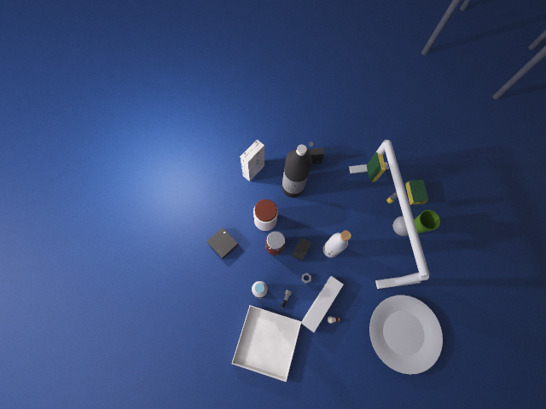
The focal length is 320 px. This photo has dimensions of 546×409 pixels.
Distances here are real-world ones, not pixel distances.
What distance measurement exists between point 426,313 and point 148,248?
1.02 m

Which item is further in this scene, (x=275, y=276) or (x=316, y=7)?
(x=316, y=7)

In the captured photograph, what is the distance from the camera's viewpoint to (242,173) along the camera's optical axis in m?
1.24

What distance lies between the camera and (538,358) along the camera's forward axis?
1.08 m

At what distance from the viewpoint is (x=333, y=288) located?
1101 mm

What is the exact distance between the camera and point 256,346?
106.4 centimetres

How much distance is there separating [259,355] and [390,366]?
431 mm

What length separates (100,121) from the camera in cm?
133.2

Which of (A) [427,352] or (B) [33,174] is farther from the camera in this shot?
(B) [33,174]

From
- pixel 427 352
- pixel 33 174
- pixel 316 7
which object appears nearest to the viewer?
pixel 427 352

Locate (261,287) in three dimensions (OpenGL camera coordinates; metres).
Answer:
(-0.036, -0.260, -0.988)

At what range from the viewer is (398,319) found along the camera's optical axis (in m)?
1.10

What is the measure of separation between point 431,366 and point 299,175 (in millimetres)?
765

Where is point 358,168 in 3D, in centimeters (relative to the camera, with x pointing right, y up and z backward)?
(34.8, 14.7, -128.2)

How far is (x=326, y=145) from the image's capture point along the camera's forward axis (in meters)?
1.33

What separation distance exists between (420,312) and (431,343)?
10.4 centimetres

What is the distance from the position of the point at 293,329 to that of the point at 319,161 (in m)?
0.64

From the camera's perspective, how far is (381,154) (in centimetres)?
115.5

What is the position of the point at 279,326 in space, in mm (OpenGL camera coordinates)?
(22, -421, -1086)

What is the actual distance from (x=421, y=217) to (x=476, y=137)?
49.2cm

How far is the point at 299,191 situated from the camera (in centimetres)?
119.1

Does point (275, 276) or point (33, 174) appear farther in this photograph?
point (33, 174)

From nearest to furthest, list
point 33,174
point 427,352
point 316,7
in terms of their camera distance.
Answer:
1. point 427,352
2. point 33,174
3. point 316,7
